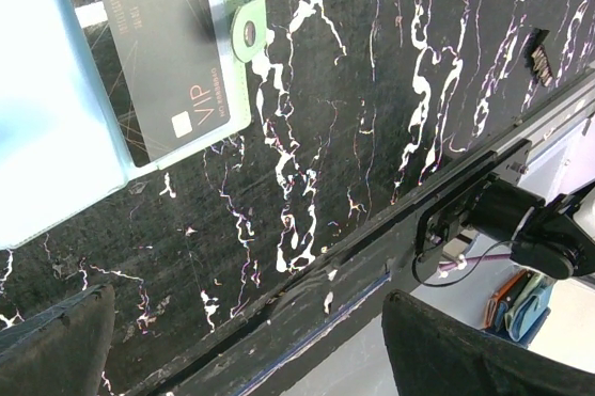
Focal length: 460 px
Ignoring sideways offset, the dark credit card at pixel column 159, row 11 is ahead of the fingertips along the gripper's axis by 0.10 metres.
Seen from the wrist camera, the dark credit card is offset from the fingertips by 0.03 metres to the left.
